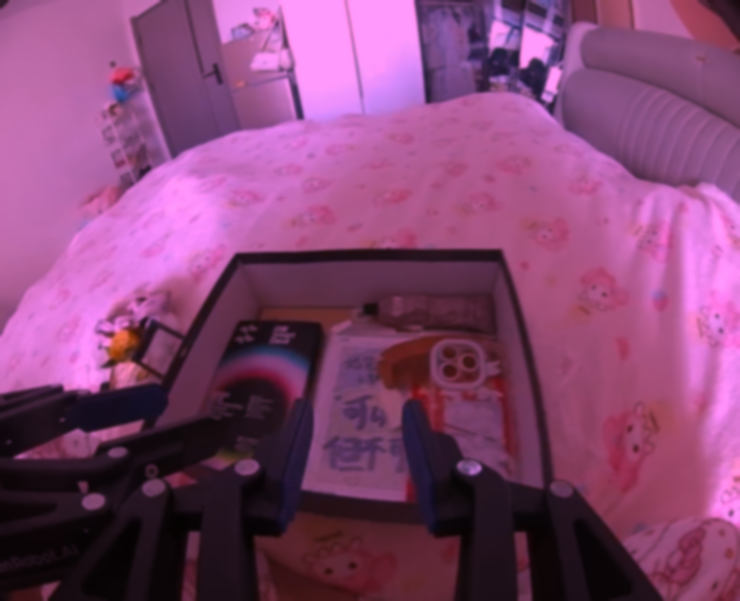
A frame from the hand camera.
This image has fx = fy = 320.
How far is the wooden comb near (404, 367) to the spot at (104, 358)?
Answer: Measured in 3D, the distance from the wooden comb near (404, 367) to the spot at (104, 358) is 45.5cm.
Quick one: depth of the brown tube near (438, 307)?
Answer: Along the camera's viewing axis, the brown tube near (438, 307) is 33.0cm out.
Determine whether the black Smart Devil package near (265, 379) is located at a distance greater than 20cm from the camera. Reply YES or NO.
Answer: YES.
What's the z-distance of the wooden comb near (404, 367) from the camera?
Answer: From where the picture was taken, the wooden comb near (404, 367) is about 28.0cm away.
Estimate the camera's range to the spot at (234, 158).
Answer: The spot at (234, 158) is at a depth of 90.6cm.
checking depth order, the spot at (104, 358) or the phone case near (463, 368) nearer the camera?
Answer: In this photo, of the spot at (104, 358) and the phone case near (463, 368), the one closer to the camera is the phone case near (463, 368).
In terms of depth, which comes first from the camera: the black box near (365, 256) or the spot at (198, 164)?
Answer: Of the two, the black box near (365, 256) and the spot at (198, 164), the one nearest the camera is the black box near (365, 256).
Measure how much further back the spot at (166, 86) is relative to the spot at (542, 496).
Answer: Seen from the camera, the spot at (166, 86) lies further off than the spot at (542, 496) by about 177.8cm.
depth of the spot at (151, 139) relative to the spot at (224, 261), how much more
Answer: Relative to the camera, the spot at (151, 139) is deeper than the spot at (224, 261) by 152.5cm.
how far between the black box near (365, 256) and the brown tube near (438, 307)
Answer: A straight line from the black box near (365, 256) to the brown tube near (438, 307) would be 9.3cm long.
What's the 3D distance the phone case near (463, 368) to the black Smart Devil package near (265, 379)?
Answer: A straight line from the phone case near (463, 368) to the black Smart Devil package near (265, 379) would be 18.6cm long.
